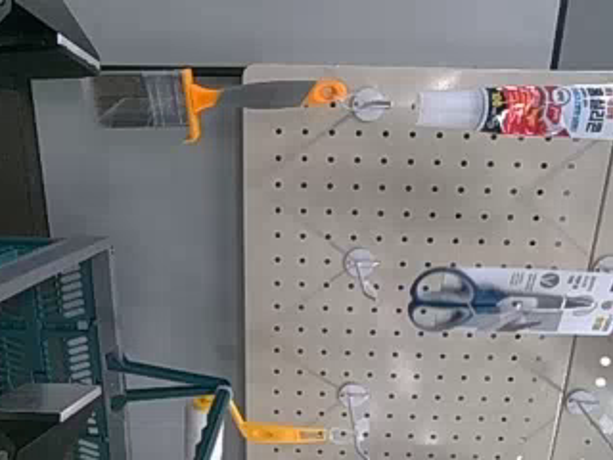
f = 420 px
Seen from the camera, the spot at <133, 434> lies further off than the spot at <477, 353> by about 9 cm.
The distance between the lens and the spot at <483, 334> is 50 cm.
Of the spot at <263, 22> and the spot at <497, 92>, the shallower in depth is the spot at <497, 92>.
The direct distance between the spot at <173, 129> and the spot at <477, 353> works out to 45 cm.
Measured point to point, the spot at <355, 292> and the spot at <497, 92> are 26 cm apart.
The distance from the camera to the spot at <173, 129> is 49 cm.
